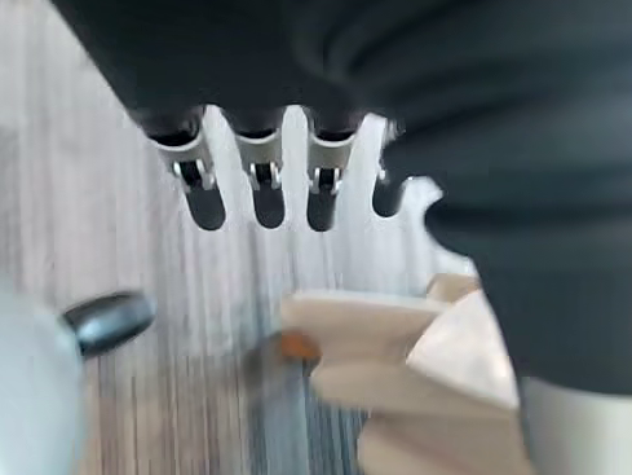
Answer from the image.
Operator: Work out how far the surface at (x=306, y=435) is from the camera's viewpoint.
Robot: 0.618 metres, roughly.
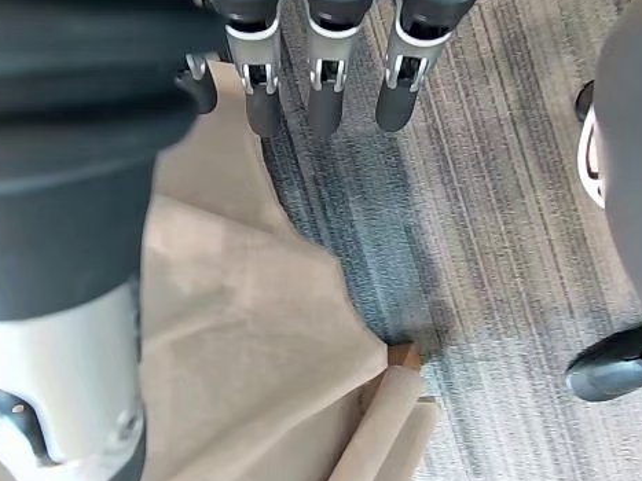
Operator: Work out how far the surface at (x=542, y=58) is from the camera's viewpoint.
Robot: 0.544 metres, roughly.
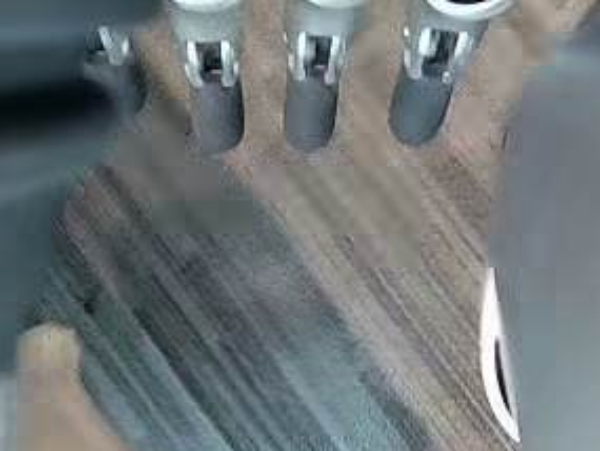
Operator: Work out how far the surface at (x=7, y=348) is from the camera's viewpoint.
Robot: 0.072 metres, roughly.
